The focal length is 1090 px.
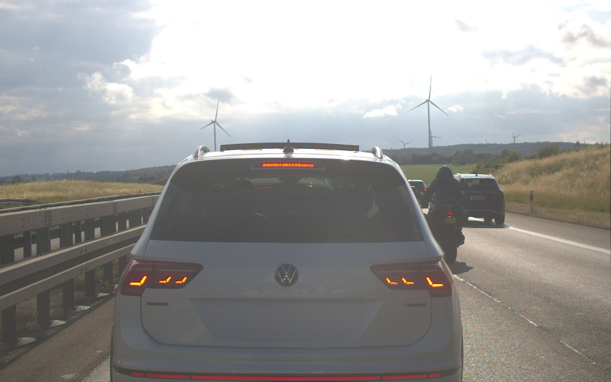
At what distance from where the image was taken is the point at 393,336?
503 cm

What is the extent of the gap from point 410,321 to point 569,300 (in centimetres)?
869

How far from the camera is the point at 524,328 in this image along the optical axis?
10.8 metres

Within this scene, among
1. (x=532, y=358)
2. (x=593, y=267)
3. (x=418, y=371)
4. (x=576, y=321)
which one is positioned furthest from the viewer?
(x=593, y=267)

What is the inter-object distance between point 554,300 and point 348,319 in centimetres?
841

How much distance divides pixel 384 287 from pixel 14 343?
20.0 feet

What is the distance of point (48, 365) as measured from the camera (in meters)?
8.80

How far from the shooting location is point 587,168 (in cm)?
7397

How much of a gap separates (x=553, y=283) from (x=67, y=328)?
23.6 feet

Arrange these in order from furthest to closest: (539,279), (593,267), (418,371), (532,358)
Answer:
(593,267) → (539,279) → (532,358) → (418,371)

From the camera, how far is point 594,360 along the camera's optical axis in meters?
8.95

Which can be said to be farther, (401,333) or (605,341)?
(605,341)

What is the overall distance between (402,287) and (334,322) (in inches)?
14.1

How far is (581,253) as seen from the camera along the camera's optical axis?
2190 centimetres

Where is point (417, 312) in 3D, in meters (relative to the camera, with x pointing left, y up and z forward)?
(-0.53, -0.58, 5.05)

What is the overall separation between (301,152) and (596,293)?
839 centimetres

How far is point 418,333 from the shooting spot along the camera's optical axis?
5.07 meters

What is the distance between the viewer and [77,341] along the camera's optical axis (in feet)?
33.0

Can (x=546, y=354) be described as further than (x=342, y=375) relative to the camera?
Yes

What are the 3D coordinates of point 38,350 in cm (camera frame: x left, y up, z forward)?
(240, -147, 991)

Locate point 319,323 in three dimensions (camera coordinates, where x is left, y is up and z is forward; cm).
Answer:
(-7, -63, 504)

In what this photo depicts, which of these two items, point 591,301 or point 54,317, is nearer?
point 54,317

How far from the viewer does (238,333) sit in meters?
5.09
